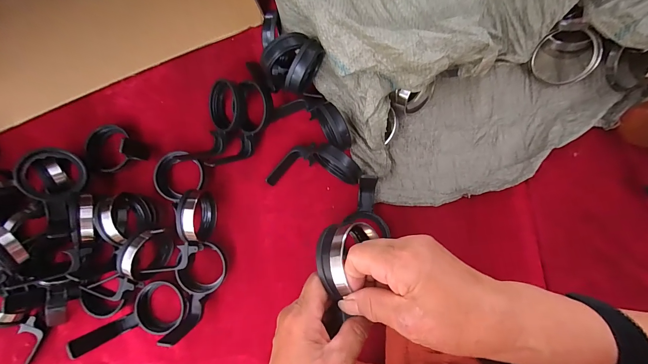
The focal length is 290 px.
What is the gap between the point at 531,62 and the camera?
16.04 inches

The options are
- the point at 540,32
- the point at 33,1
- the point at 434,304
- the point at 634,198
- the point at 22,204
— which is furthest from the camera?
the point at 33,1

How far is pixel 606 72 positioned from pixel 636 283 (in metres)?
0.285

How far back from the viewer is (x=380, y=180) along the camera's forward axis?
0.420 metres

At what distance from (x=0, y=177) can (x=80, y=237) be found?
0.215m

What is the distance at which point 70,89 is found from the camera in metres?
0.710

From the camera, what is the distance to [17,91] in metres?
0.595

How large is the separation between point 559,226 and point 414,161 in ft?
0.681

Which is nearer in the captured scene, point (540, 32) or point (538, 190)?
point (540, 32)

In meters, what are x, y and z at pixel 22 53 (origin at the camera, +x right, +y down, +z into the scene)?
(-0.619, -0.265, 0.605)

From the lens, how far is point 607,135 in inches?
15.54

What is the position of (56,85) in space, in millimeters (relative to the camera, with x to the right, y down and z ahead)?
(-616, -221, 678)

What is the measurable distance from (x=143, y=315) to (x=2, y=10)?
64.1 centimetres

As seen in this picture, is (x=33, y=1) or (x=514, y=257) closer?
(x=514, y=257)

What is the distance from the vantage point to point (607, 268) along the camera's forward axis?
38.2 centimetres

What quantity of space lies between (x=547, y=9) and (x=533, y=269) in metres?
0.315

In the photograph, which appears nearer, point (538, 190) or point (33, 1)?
point (538, 190)

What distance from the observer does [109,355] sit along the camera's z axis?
1.414 feet

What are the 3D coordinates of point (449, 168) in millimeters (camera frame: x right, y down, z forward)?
(176, -19, 412)

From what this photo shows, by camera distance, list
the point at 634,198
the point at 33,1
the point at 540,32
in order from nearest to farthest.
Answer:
the point at 540,32, the point at 634,198, the point at 33,1

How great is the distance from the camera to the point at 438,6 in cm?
34.7

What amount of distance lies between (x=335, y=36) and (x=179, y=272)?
0.373m

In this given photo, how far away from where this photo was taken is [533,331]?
0.585 ft
